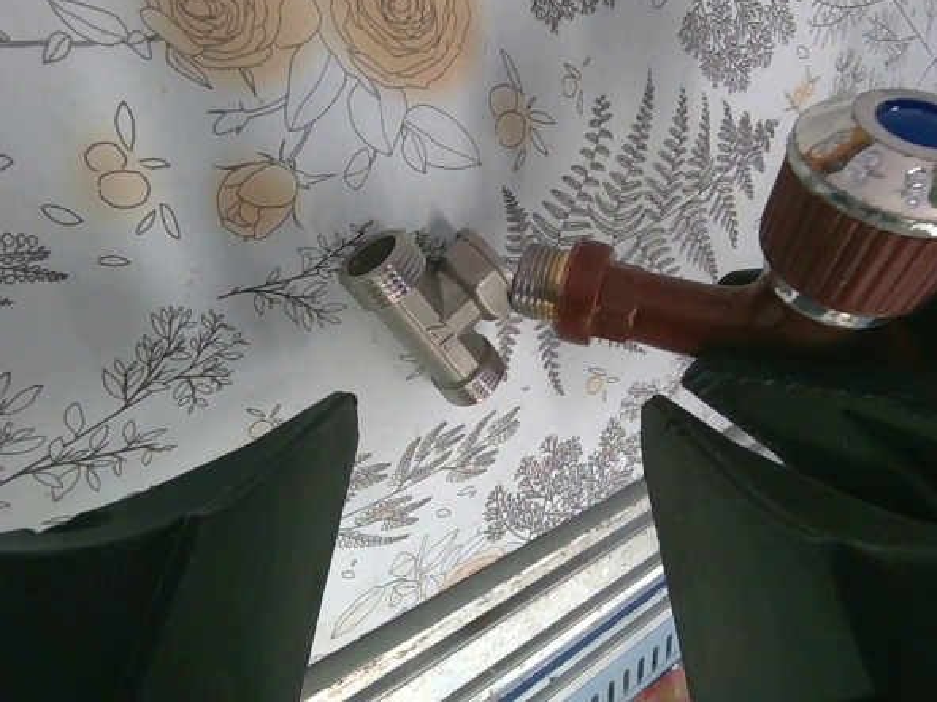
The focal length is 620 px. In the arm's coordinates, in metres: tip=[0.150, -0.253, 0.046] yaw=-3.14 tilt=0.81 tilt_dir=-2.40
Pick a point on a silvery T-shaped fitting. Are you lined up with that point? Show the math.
Silvery T-shaped fitting: pixel (432, 305)
Spot straight below the gripper: (455, 381)
Error right in the picture ≈ -0.004 m
Error up in the picture ≈ 0.021 m
Picture right, in the arm's axes = (cos(yaw), sin(yaw)) = (cos(-3.14), sin(-3.14)) = (-1.000, -0.002)
Picture up, in the arm's axes = (-sin(yaw), cos(yaw)) = (0.002, -1.000)
Move = error right · picture right + error up · picture up = -0.004 · (-1.000, -0.002) + 0.021 · (0.002, -1.000) = (0.004, -0.021) m
Goal = tip + move = (0.150, -0.253) + (0.004, -0.021) = (0.154, -0.274) m
Length of the move = √(0.004² + (-0.021)²) = 0.021 m
Lined up (within 0.02 m)? 0.021 ≥ 0.02, so no
